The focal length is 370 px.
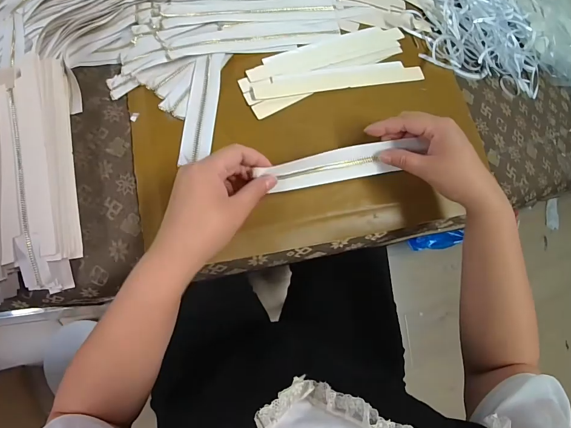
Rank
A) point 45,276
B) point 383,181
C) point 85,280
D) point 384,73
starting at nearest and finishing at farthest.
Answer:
point 45,276, point 85,280, point 383,181, point 384,73

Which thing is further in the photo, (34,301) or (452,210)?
(452,210)

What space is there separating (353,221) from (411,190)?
0.261 ft

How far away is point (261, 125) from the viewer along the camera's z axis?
0.396m

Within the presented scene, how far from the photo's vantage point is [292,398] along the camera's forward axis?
26.1 centimetres

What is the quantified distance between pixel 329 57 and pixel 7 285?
456mm

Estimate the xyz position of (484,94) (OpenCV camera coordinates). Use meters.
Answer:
(0.303, -0.175, 0.477)

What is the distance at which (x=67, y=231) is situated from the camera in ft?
1.072

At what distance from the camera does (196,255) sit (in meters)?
0.299

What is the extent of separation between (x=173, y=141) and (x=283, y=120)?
0.399 feet

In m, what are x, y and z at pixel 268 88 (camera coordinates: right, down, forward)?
(-0.015, -0.141, 0.406)

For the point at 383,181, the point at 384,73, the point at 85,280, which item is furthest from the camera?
the point at 384,73

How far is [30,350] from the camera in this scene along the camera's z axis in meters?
0.959

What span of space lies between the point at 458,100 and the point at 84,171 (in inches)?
18.84

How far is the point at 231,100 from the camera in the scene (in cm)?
39.8

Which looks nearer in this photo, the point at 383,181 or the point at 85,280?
the point at 85,280

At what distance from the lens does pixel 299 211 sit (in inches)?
15.02

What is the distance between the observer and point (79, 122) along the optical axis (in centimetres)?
38.0

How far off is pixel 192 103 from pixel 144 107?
5.5 cm

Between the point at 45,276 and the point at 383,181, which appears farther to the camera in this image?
the point at 383,181

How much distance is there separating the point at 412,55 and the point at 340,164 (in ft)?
0.739

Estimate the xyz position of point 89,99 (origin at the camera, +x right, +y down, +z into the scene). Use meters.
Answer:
(-0.229, -0.143, 0.387)

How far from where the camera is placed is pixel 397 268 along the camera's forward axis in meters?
1.089
